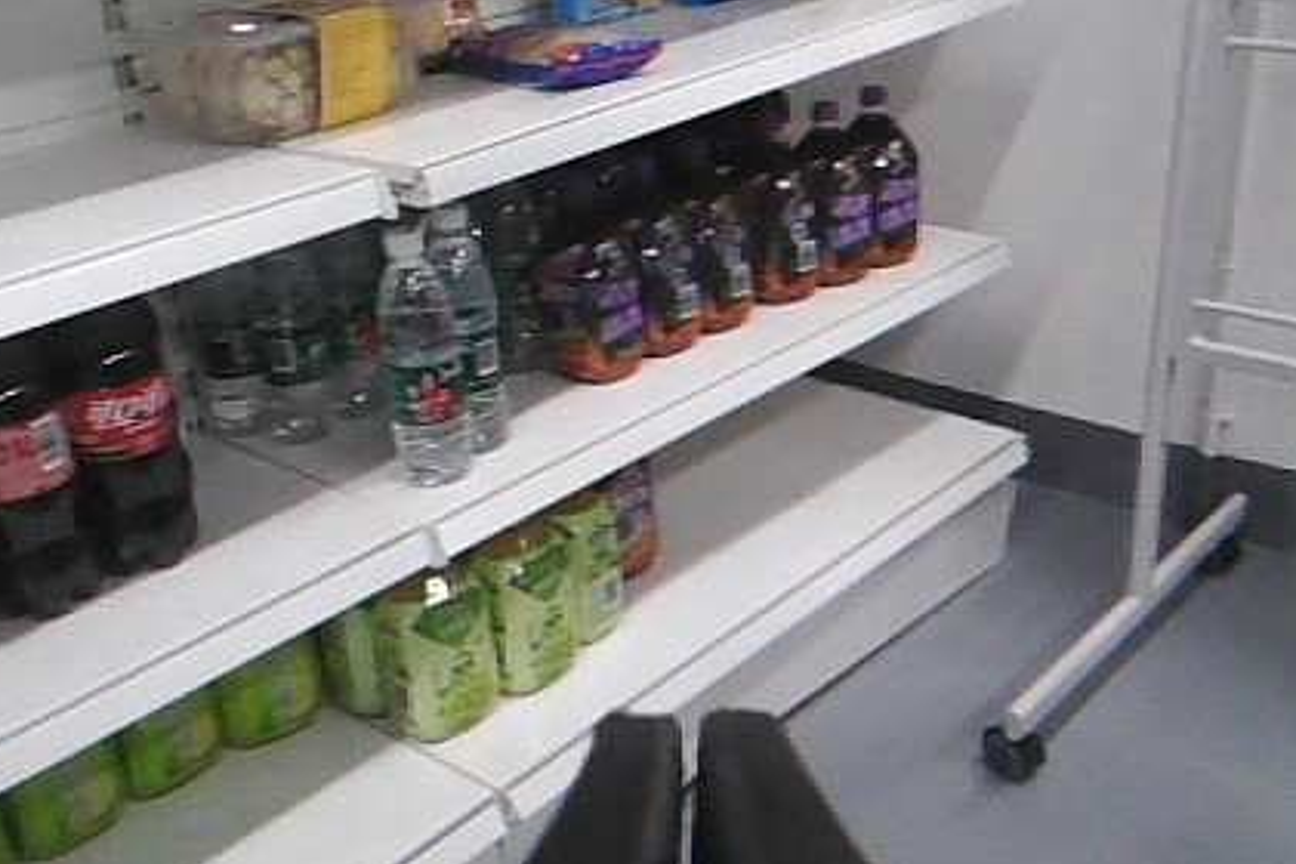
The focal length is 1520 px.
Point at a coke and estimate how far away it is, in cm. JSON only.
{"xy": [118, 405], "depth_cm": 112.3}
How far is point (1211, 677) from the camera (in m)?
1.71
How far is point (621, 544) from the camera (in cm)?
155.6
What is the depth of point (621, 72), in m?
1.33
